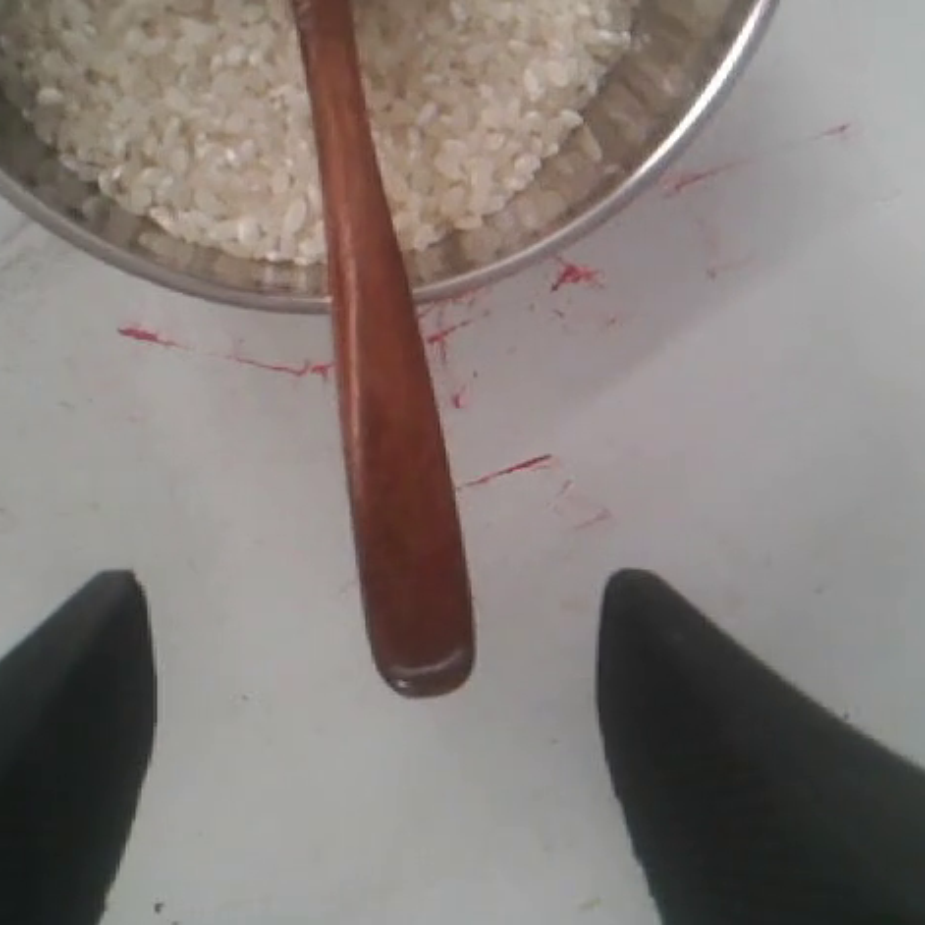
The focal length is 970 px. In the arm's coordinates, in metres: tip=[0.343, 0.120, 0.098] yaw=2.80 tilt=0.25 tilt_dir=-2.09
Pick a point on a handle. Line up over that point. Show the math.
Handle: at (391, 435)
Going straight down, the gripper lands at: (356, 637)
Error right in the picture ≈ 0.004 m
Error up in the picture ≈ 0.029 m
Picture right, in the arm's axes = (cos(yaw), sin(yaw)) = (cos(2.80), sin(2.80)) = (-0.942, 0.335)
Picture up, in the arm's axes = (-sin(yaw), cos(yaw)) = (-0.335, -0.942)
Move = error right × picture right + error up × picture up = 0.004 × (-0.942, 0.335) + 0.029 × (-0.335, -0.942) = (-0.013, -0.026) m
New position = tip + move = (0.343, 0.120) + (-0.013, -0.026) = (0.330, 0.094) m
Length of the move = √((-0.013)² + (-0.026)²) = 0.029 m
Lined up before moving (within 0.02 m)? 0.029 ≥ 0.02, so no
